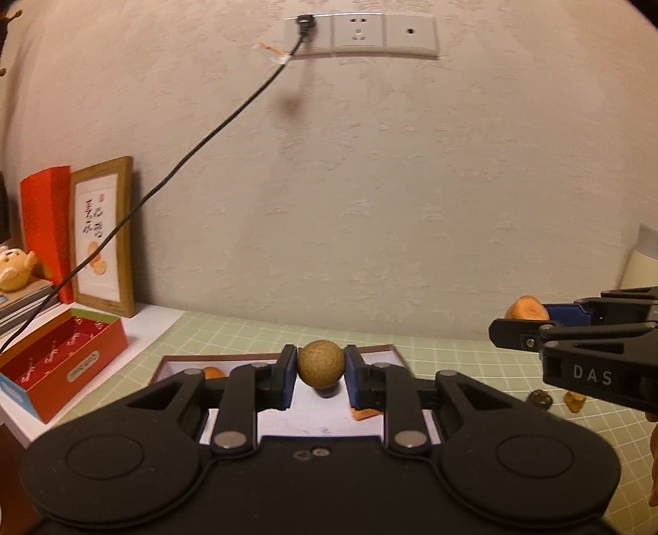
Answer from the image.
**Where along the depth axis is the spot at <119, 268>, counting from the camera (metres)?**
0.555

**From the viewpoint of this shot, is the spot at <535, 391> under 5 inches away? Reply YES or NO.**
NO

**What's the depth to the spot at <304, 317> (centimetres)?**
58.6

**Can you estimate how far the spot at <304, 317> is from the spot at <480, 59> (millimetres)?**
577

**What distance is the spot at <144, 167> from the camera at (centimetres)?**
55.2

